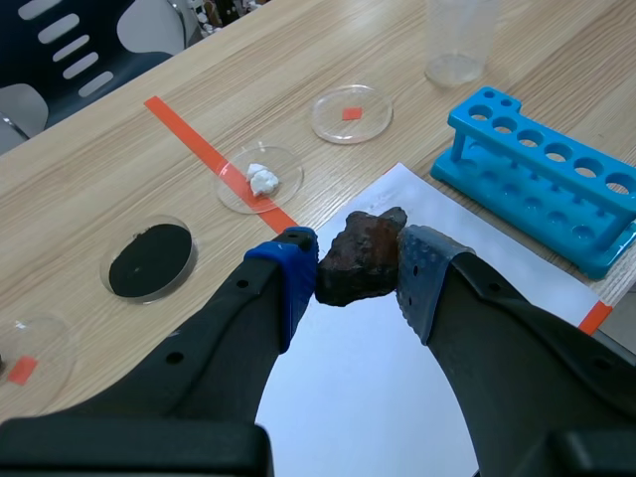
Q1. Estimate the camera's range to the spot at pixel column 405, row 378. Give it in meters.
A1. 0.276 meters

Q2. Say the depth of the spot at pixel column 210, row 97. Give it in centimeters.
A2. 48.8 centimeters

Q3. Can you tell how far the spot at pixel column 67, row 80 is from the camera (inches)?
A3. 39.7 inches

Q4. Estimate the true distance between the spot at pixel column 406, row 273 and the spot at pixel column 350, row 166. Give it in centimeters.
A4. 26.7 centimeters

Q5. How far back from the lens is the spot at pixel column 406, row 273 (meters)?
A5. 0.142 meters

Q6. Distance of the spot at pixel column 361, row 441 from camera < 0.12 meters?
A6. no

